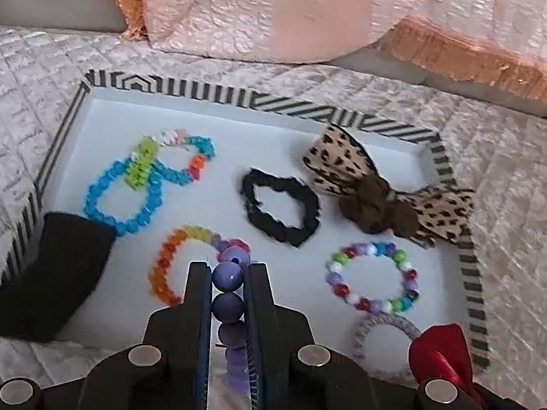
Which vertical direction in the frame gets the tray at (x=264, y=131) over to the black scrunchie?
down
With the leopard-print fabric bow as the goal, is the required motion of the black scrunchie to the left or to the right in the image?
right
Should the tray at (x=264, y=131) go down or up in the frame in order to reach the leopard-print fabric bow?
down
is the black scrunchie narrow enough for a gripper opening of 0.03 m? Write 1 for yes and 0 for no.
0
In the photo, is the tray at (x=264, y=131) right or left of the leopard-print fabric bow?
left
